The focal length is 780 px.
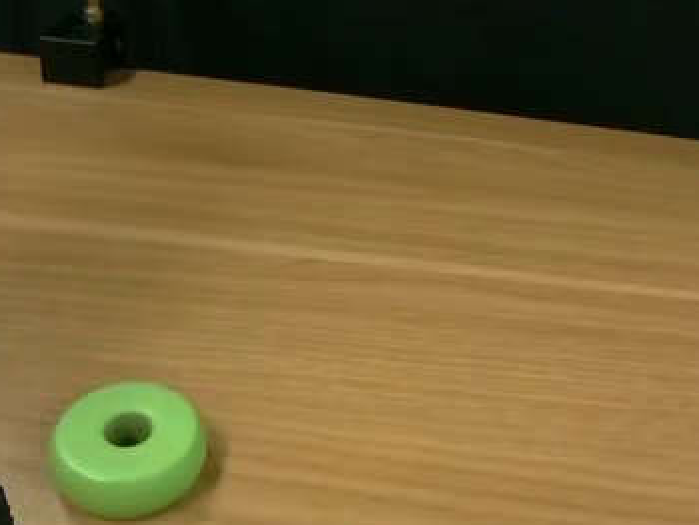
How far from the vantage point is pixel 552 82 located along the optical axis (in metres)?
0.688

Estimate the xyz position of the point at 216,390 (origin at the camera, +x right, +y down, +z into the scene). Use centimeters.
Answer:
(-5.5, 5.3, 32.7)

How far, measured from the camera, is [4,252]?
0.393m

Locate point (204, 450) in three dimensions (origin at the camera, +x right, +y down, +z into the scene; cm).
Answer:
(-5.2, 6.8, 28.4)

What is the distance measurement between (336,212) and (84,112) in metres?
0.205

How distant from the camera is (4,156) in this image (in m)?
0.473

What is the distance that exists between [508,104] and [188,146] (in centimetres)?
32.4

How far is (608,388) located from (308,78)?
45.1 cm

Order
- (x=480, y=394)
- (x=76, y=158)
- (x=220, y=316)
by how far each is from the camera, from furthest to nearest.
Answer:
(x=76, y=158), (x=220, y=316), (x=480, y=394)

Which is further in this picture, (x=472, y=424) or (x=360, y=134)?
(x=360, y=134)

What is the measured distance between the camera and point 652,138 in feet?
1.990

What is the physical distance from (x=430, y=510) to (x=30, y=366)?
0.174 metres

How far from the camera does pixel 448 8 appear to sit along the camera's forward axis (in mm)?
663

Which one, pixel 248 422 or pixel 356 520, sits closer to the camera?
pixel 356 520

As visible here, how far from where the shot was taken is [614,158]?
0.565 metres

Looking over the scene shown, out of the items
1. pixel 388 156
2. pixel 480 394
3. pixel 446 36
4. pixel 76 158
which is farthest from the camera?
pixel 446 36

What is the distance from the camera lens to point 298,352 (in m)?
0.352

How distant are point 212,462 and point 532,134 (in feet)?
1.269

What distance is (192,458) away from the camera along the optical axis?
27.5 centimetres

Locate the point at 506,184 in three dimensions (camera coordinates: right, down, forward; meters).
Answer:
(0.105, -0.052, 0.511)

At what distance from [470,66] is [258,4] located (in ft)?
0.641

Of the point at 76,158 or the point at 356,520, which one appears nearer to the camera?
the point at 356,520

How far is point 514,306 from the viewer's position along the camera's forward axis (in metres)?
0.397
